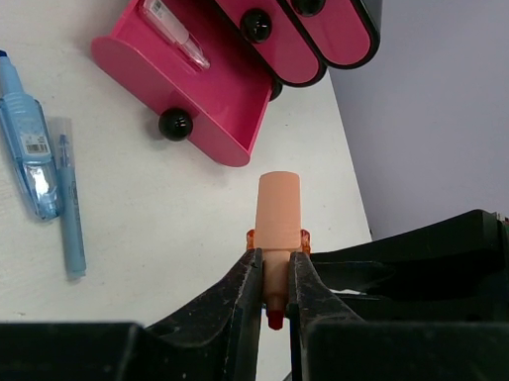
Operator: If you want to line up with the blue correction pen at [19, 113], is it a left or a right move?
Robot: left
Operator: How far forward until the jaws are level with the blue correction pen at [19, 113]?
Robot: 13.3cm
Operator: How far is the small pastel-orange pen at [276, 230] from the end effector fingertips?
Robot: 1.6cm
